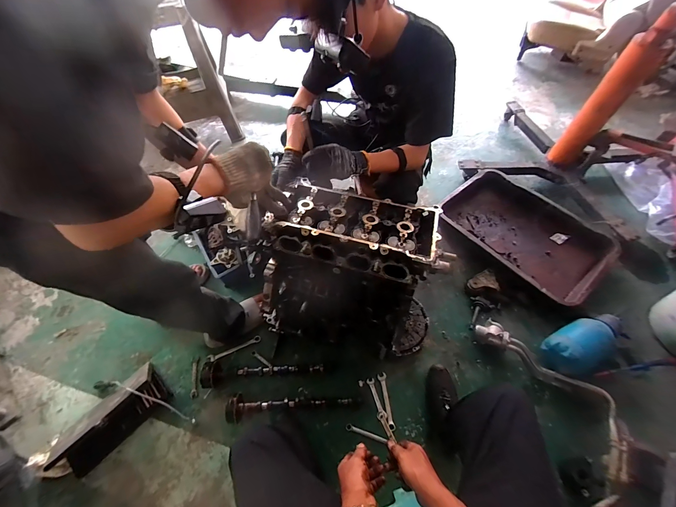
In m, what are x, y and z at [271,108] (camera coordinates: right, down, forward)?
(-0.436, -0.948, 1.901)

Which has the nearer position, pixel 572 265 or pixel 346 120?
pixel 346 120

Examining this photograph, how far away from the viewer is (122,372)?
1.11 m

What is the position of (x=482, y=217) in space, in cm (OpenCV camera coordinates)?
(68.5, -17.3, 138.1)

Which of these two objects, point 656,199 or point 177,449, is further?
point 656,199

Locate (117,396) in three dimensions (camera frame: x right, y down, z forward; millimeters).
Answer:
(-732, 476, 968)

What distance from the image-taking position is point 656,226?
127.6cm

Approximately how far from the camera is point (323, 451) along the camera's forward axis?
916 millimetres

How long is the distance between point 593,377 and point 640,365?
0.18 metres

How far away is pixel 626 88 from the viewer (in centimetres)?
118.5

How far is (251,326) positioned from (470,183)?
116.9 centimetres

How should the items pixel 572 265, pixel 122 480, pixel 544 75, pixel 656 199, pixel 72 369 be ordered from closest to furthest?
pixel 122 480, pixel 72 369, pixel 572 265, pixel 656 199, pixel 544 75

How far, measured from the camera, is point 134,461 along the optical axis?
0.92 m

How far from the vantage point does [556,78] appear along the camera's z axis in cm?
197.8

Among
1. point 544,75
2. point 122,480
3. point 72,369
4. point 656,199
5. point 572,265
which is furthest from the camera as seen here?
point 544,75

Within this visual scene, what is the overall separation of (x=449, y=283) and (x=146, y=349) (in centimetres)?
125.8

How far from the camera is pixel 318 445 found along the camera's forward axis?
3.026 feet

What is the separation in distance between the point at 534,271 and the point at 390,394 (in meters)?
0.86

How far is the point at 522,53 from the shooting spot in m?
1.99

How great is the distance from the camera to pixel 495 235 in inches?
53.89

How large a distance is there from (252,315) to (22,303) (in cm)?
96.4

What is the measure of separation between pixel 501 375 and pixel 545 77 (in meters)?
2.17

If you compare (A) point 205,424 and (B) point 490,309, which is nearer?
(A) point 205,424
